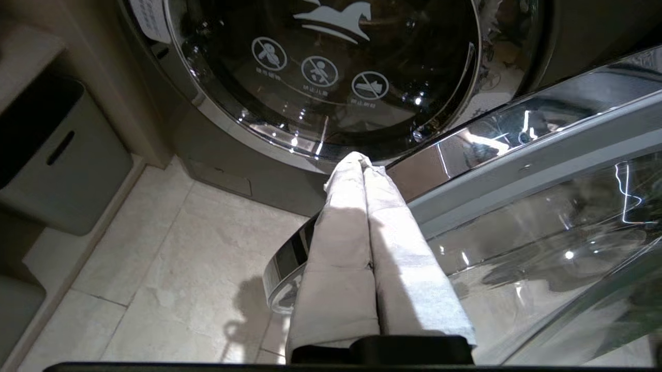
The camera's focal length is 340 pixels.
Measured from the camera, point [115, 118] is 0.81 metres away.
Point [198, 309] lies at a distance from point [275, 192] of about 0.36 metres.
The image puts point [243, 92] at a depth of 0.61 metres.
